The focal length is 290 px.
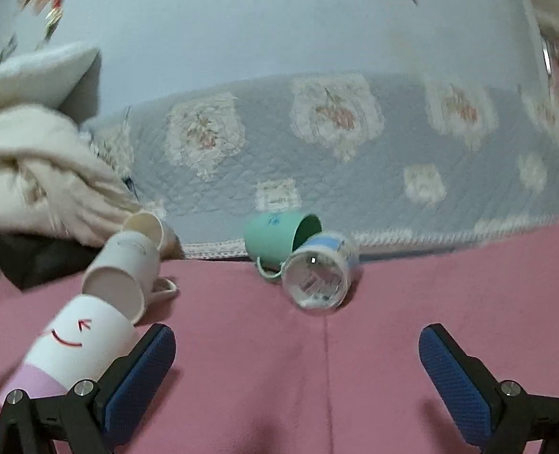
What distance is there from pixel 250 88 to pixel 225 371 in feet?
1.884

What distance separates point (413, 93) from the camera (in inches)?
21.21

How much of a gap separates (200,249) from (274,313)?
0.862ft

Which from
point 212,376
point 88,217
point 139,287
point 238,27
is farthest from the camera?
point 238,27

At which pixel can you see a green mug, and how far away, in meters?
[280,239], 0.391 meters

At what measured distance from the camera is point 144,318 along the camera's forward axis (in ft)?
0.942

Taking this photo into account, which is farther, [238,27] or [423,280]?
[238,27]

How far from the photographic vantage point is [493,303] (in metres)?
0.240

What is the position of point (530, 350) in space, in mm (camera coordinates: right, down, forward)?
(201, 98, 153)

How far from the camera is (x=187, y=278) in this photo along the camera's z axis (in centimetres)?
39.7

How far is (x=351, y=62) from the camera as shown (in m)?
0.622

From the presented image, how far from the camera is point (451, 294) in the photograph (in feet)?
0.930

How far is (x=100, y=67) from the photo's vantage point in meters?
0.705

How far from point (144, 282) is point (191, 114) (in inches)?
18.66

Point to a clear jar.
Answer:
(318, 277)

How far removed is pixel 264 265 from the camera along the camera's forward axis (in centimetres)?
41.4

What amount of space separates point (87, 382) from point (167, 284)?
0.301 m

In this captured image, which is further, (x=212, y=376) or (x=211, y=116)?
(x=211, y=116)

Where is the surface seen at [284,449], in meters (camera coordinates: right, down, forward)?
(0.000, 0.145, 0.150)
